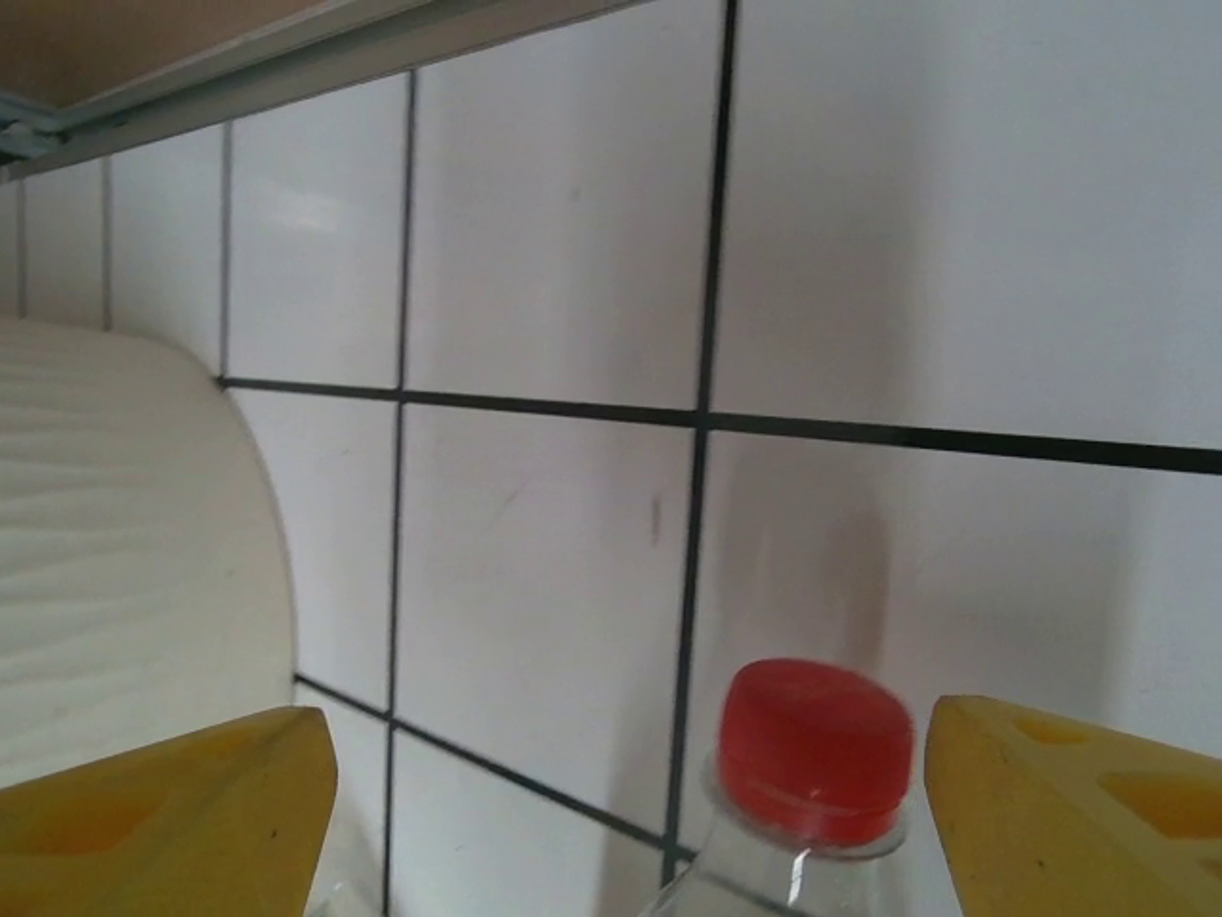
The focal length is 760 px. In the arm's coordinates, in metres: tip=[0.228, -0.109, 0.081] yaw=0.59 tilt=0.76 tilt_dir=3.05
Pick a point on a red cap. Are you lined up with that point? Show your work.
Red cap: pixel (816, 740)
Where the gripper would land if lowered straight down: (748, 680)
Offset right in the image ~ 0.013 m
Offset up in the image ~ -0.006 m
Image right, in the arm's axes = (cos(yaw), sin(yaw)) = (cos(0.59), sin(0.59)) = (0.831, 0.556)
Image up, in the arm's axes = (-sin(yaw), cos(yaw)) = (-0.556, 0.831)
Move = offset right * image right + offset up * image up = 0.013 * (0.831, 0.556) + (-0.006) * (-0.556, 0.831) = (0.014, 0.002) m
Target = tip + move = (0.228, -0.109) + (0.014, 0.002) = (0.242, -0.107) m
Length of the move = sqrt(0.014**2 + 0.002**2) = 0.014 m
Lined up (within 0.02 m)? 0.014 < 0.02, so yes
